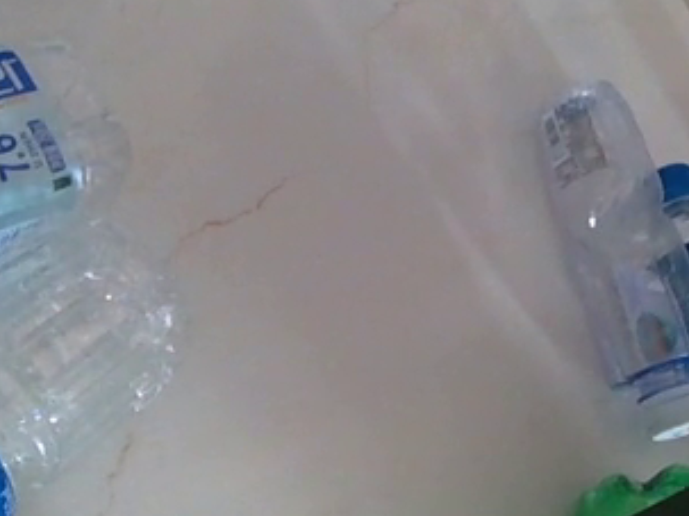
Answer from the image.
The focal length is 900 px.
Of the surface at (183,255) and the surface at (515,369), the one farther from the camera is the surface at (515,369).
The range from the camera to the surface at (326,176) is 15.8 inches.
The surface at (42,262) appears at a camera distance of 10.9 inches.
